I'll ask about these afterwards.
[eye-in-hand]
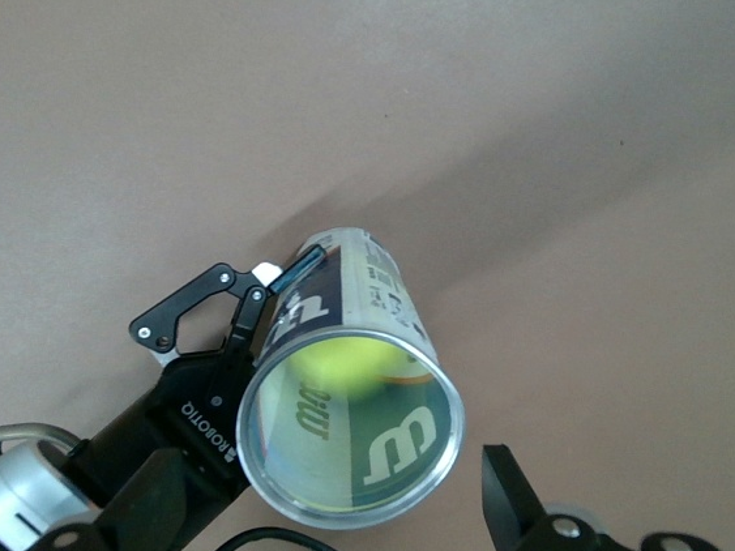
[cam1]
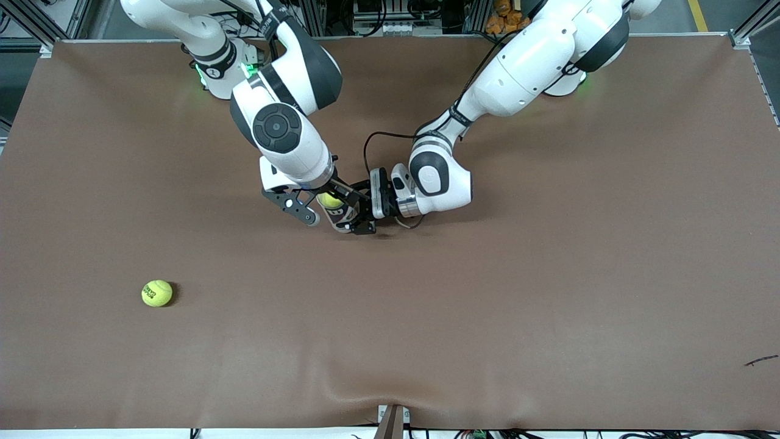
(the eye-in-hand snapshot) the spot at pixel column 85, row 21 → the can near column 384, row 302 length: 27.2 centimeters
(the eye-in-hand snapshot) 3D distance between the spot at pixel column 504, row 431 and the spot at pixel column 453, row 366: 7.6 centimeters
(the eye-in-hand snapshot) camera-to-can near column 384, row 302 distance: 20.1 centimeters
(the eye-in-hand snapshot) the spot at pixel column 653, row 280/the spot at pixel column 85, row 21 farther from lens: The spot at pixel column 653, row 280
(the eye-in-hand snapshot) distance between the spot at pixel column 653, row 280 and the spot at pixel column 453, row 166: 18.1 centimeters
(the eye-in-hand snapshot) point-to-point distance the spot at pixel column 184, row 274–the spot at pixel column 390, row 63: 20.4 centimeters
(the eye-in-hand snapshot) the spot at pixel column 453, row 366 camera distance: 39.5 centimeters
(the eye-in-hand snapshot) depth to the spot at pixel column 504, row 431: 41.5 centimeters
